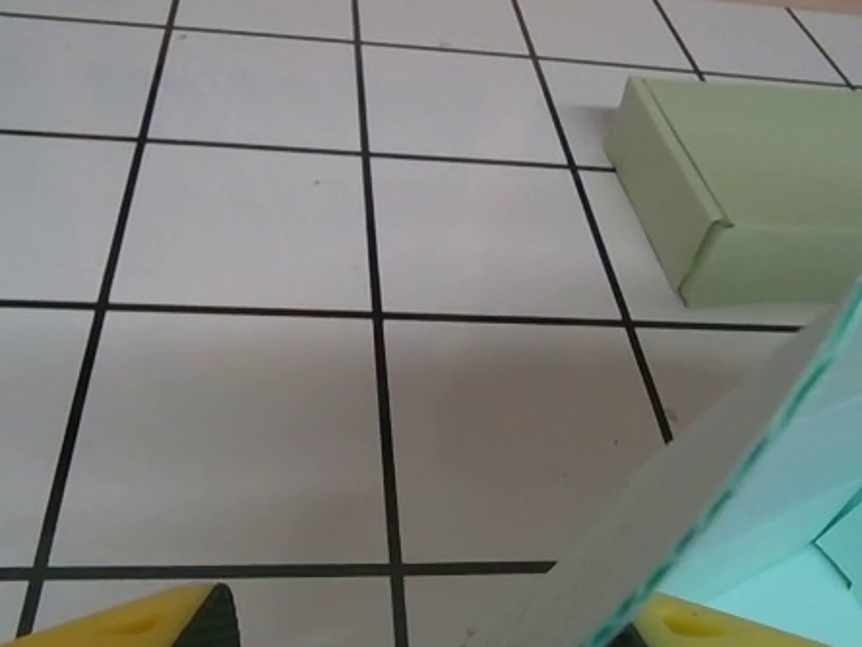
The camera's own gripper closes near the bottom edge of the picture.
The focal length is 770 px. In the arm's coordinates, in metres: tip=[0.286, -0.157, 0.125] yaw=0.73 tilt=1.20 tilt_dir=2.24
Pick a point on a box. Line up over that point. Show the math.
Box: at (773, 194)
Where the gripper would land: below the picture
Offset right in the picture ≈ 0.157 m
Offset up in the picture ≈ 0.210 m
Picture right, in the arm's axes = (cos(yaw), sin(yaw)) = (cos(0.73), sin(0.73)) = (0.745, 0.667)
Picture up, in the arm's axes = (-sin(yaw), cos(yaw)) = (-0.667, 0.745)
Move = offset right × picture right + offset up × picture up = 0.157 × (0.745, 0.667) + 0.210 × (-0.667, 0.745) = (-0.023, 0.261) m
Target = tip + move = (0.286, -0.157) + (-0.023, 0.261) = (0.263, 0.104) m
Distance to move = √((-0.023)² + 0.261²) = 0.262 m
Lined up to begin with (within 0.02 m)? 0.262 ≥ 0.02, so no
